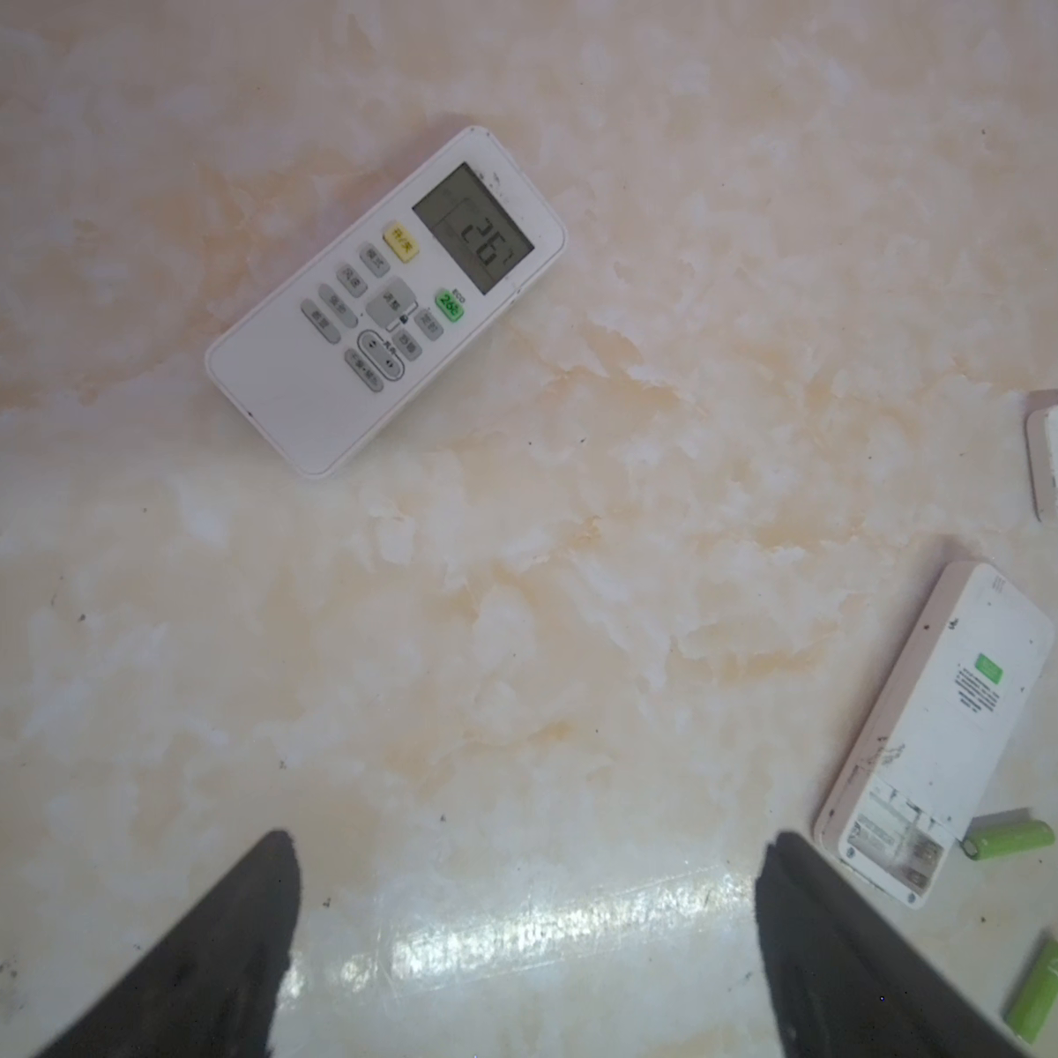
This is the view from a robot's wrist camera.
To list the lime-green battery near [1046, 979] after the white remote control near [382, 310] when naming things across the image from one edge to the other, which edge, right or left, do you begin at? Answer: Left
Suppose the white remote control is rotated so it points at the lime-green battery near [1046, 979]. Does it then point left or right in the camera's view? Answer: Right
